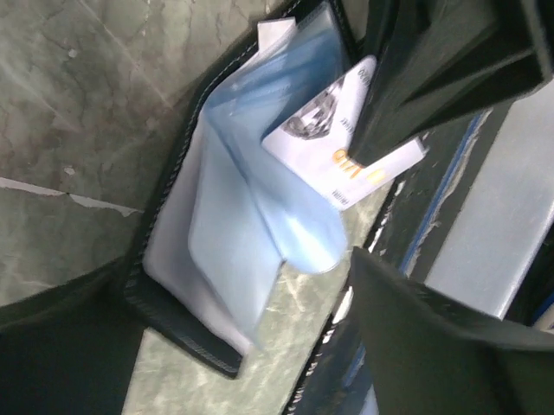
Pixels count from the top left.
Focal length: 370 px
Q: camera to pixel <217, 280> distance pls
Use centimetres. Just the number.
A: 14.2
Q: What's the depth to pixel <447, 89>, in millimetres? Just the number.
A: 145
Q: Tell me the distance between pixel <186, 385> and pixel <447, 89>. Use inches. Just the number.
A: 7.4
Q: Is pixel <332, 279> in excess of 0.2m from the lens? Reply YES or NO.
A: YES
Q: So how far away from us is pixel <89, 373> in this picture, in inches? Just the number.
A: 3.5
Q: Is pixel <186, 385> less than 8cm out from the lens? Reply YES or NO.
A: NO
